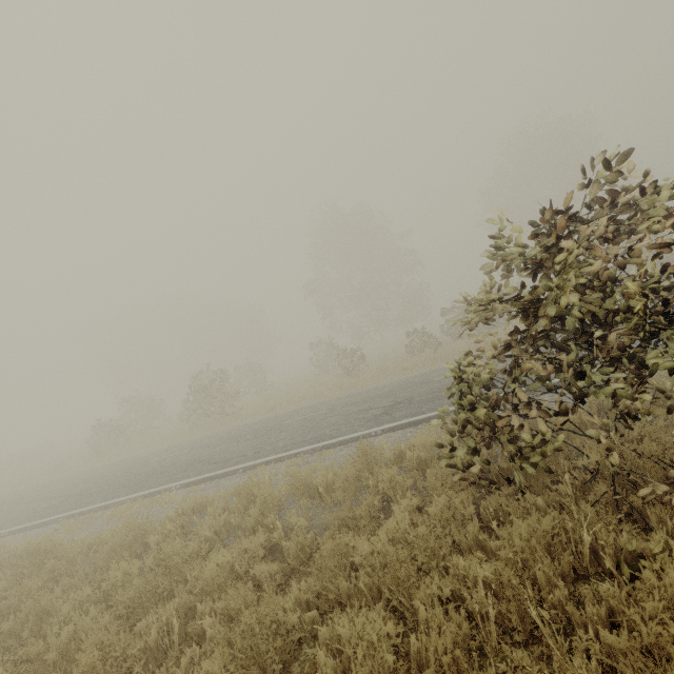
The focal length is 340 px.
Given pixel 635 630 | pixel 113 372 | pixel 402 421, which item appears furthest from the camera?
pixel 113 372

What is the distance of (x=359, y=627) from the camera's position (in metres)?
2.68

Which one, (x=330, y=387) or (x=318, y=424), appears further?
(x=330, y=387)

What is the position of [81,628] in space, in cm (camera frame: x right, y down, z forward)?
(-315, 359, 416)

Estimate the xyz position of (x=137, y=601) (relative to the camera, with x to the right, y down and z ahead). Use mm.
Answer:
(-2690, 3570, 4543)

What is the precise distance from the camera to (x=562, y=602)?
9.20ft

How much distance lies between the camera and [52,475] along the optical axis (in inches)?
789

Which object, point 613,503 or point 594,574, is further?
point 613,503

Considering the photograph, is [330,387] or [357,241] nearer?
[330,387]

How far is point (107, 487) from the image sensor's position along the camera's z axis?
11547 millimetres

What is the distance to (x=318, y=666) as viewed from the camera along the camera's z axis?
3.00m

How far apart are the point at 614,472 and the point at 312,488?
4421mm

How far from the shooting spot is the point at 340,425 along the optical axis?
32.8 feet

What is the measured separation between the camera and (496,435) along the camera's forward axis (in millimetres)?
4473

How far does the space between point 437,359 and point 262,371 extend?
17.7m

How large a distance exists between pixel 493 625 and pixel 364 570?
1.43 meters

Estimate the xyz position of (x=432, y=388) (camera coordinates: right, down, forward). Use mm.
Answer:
(3095, 1659, 10945)

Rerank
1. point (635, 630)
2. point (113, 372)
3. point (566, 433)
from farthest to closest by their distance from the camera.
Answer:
point (113, 372), point (566, 433), point (635, 630)

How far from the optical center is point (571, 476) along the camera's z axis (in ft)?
13.8

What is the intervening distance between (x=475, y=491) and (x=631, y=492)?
5.69 ft
